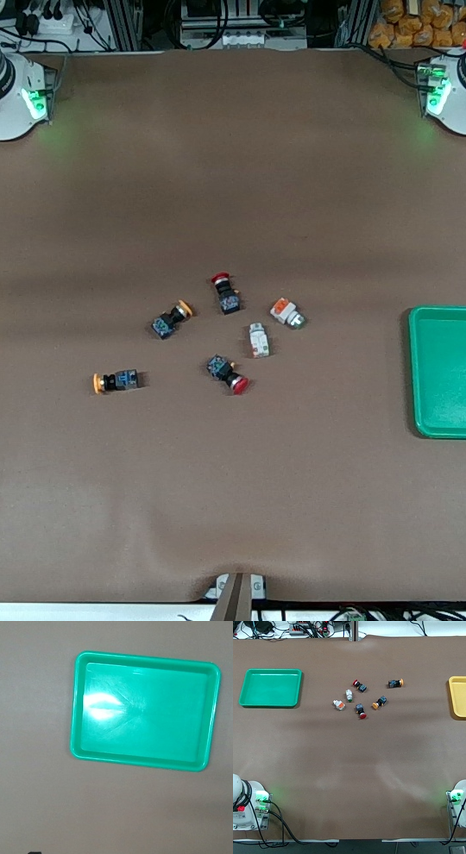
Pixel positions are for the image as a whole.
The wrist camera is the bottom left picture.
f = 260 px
1. Please work out how wide the green tray at <145, 711> is. (Unit: inches) Round it.
About 13 inches
2. please estimate depth for the green tray at <145, 711>
(Unit: inches) Round it.
About 25 inches
